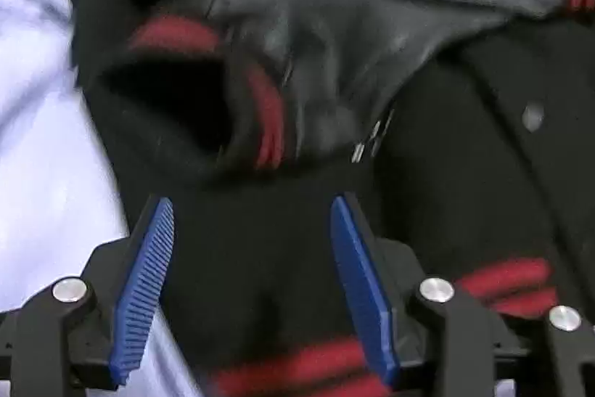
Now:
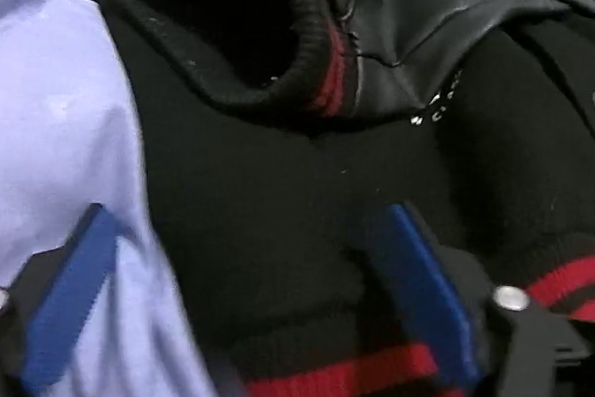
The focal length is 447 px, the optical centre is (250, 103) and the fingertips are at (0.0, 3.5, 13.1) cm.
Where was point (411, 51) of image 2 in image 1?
[350, 93]
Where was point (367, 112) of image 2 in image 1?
[309, 158]
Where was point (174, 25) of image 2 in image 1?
[145, 108]
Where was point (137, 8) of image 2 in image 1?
[114, 102]
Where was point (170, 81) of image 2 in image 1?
[144, 167]
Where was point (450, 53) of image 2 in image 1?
[383, 92]
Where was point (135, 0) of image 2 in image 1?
[112, 95]
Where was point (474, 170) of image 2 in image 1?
[398, 202]
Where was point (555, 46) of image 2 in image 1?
[492, 64]
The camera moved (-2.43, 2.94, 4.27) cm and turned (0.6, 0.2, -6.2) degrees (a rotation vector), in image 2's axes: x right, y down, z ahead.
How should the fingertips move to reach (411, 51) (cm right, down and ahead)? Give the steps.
In image 1: (350, 93)
Lens distortion: too large to triangulate
Depth by eye ~ 21.6 cm
Right of the camera ~ 8.1 cm
Down from the camera ~ -2.6 cm
From the fingertips = (right, down, depth) - fingertips = (8.1, -2.6, 21.6) - (0.0, 3.5, 13.1) = (8.1, -6.1, 8.5) cm
Is that point where the fingertips would close? no
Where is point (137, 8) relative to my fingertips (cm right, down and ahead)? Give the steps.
In image 1: (114, 102)
Lens distortion: small
Without the rotation = (114, 102) rotated by (-0.6, -0.2, 6.2) degrees = (113, 92)
Parallax in y = 92 - 8 = 84 px
Pixels from centre = 92 - 103 = -11 px
Depth = (focal length * move down - pixels from centre * move ahead) / parallax = (447 * 2.94 - (-11) * 4.27) / 84 = (1314.18 - (-46.97)) / 84 = 1361.15 / 84 = 16.2 cm
Right of the camera ~ -4.3 cm
Down from the camera ~ -3.6 cm
From the fingertips = (right, down, depth) - fingertips = (-4.3, -3.6, 16.2) - (0.0, 3.5, 13.1) = (-4.3, -7.1, 3.1) cm
Is that point where the fingertips would close? no
